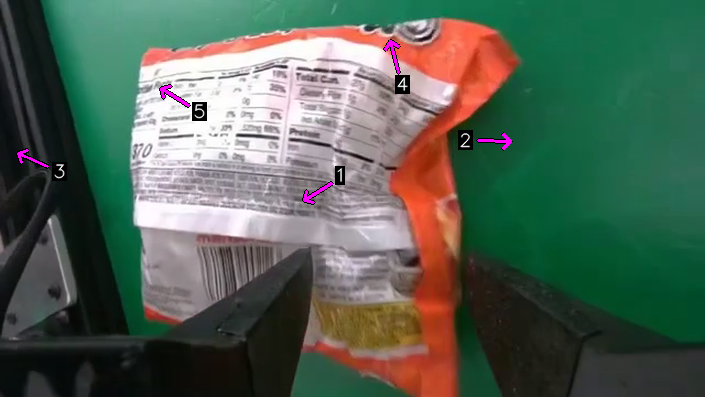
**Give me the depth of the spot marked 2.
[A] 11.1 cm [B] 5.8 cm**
A

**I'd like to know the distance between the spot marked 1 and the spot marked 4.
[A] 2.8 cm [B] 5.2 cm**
B

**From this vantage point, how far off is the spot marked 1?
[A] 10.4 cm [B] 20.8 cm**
A

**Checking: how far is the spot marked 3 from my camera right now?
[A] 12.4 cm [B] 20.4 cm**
B

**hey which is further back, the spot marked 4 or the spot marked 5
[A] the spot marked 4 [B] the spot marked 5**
B

